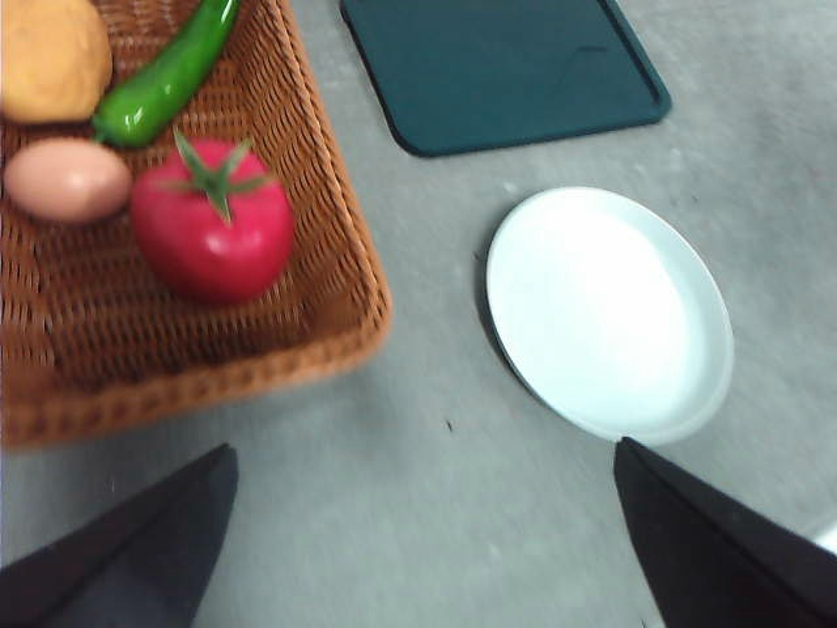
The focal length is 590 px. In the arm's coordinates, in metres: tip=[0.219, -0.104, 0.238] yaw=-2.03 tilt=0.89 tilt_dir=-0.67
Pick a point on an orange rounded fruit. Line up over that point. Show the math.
Orange rounded fruit: at (50, 55)
Spot straight below the gripper: (324, 569)
Gap right in the picture ~ -0.168 m
Gap up in the picture ~ 0.232 m
Picture right, in the arm's axes = (cos(yaw), sin(yaw)) = (cos(-2.03), sin(-2.03)) = (-0.443, -0.896)
Picture up, in the arm's axes = (-sin(yaw), cos(yaw)) = (0.896, -0.443)
Move = gap right * picture right + gap up * picture up = -0.168 * (-0.443, -0.896) + 0.232 * (0.896, -0.443) = (0.282, 0.048) m
Goal = tip + move = (0.219, -0.104) + (0.282, 0.048) = (0.501, -0.056) m
Length of the move = sqrt(0.282**2 + 0.048**2) = 0.286 m
Lined up before the move (within 0.02 m)? 0.286 >= 0.02, so no
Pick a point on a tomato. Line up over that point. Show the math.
Tomato: at (211, 236)
Spot straight below the gripper: (324, 569)
Gap right in the picture ~ -0.072 m
Gap up in the picture ~ 0.133 m
Picture right, in the arm's axes = (cos(yaw), sin(yaw)) = (cos(-2.03), sin(-2.03)) = (-0.443, -0.896)
Picture up, in the arm's axes = (-sin(yaw), cos(yaw)) = (0.896, -0.443)
Move = gap right * picture right + gap up * picture up = -0.072 * (-0.443, -0.896) + 0.133 * (0.896, -0.443) = (0.151, 0.006) m
Goal = tip + move = (0.219, -0.104) + (0.151, 0.006) = (0.370, -0.098) m
Length of the move = sqrt(0.151**2 + 0.006**2) = 0.151 m
Lined up before the move (within 0.02 m)? 0.151 >= 0.02, so no
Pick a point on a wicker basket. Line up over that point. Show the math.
Wicker basket: at (335, 216)
Spot straight below the gripper: (324, 569)
Gap right in the picture ~ -0.015 m
Gap up in the picture ~ 0.171 m
Picture right, in the arm's axes = (cos(yaw), sin(yaw)) = (cos(-2.03), sin(-2.03)) = (-0.443, -0.896)
Picture up, in the arm's axes = (-sin(yaw), cos(yaw)) = (0.896, -0.443)
Move = gap right * picture right + gap up * picture up = -0.015 * (-0.443, -0.896) + 0.171 * (0.896, -0.443) = (0.160, -0.062) m
Goal = tip + move = (0.219, -0.104) + (0.160, -0.062) = (0.379, -0.166) m
Length of the move = sqrt(0.160**2 + (-0.062)**2) = 0.172 m
Lined up before the move (within 0.02 m)? 0.172 >= 0.02, so no
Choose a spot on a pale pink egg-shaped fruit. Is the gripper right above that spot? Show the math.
Pale pink egg-shaped fruit: at (66, 178)
Spot straight below the gripper: (324, 569)
Gap right in the picture ~ -0.150 m
Gap up in the picture ~ 0.172 m
Picture right, in the arm's axes = (cos(yaw), sin(yaw)) = (cos(-2.03), sin(-2.03)) = (-0.443, -0.896)
Picture up, in the arm's axes = (-sin(yaw), cos(yaw)) = (0.896, -0.443)
Move = gap right * picture right + gap up * picture up = -0.150 * (-0.443, -0.896) + 0.172 * (0.896, -0.443) = (0.221, 0.058) m
Goal = tip + move = (0.219, -0.104) + (0.221, 0.058) = (0.440, -0.046) m
Length of the move = sqrt(0.221**2 + 0.058**2) = 0.228 m
Lined up (within 0.02 m)? 0.228 >= 0.02, so no
